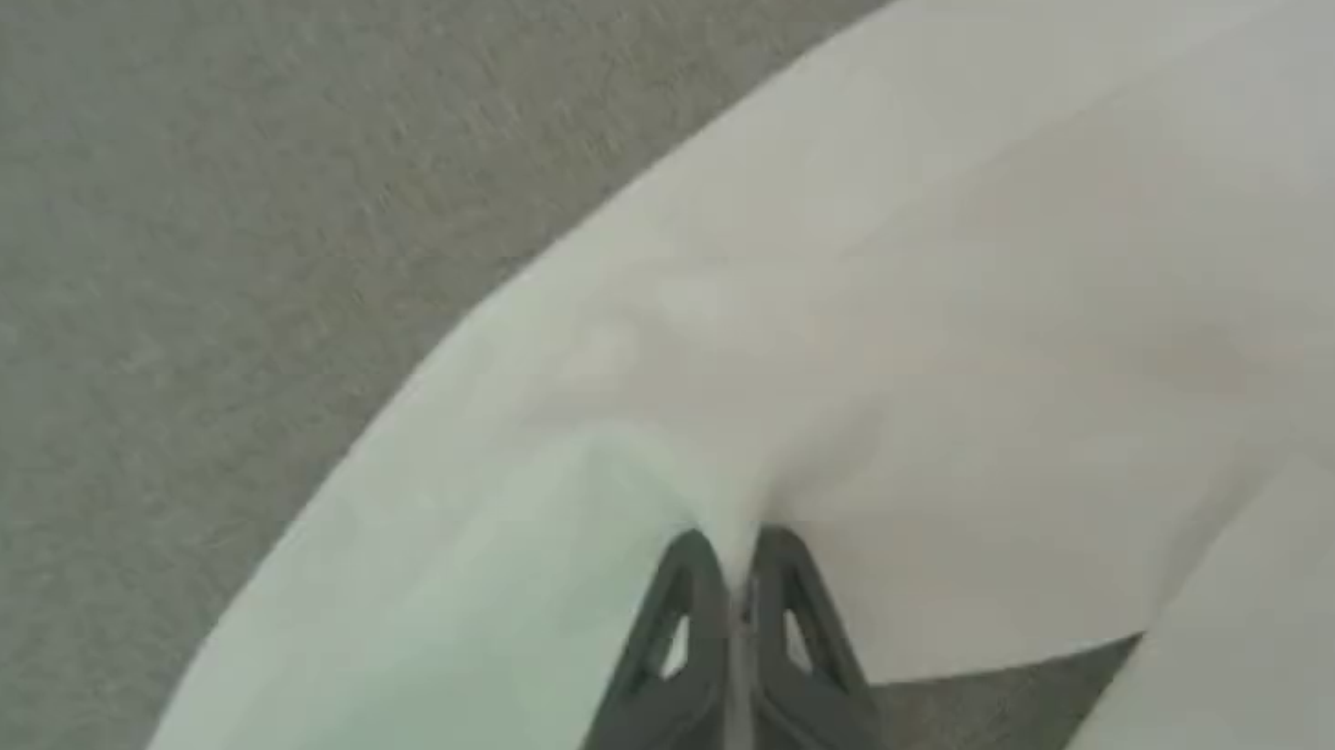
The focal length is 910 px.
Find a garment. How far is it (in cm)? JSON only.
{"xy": [1301, 169], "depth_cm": 14.1}
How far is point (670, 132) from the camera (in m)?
0.15
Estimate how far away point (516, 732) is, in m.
0.13
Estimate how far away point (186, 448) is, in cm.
15.0
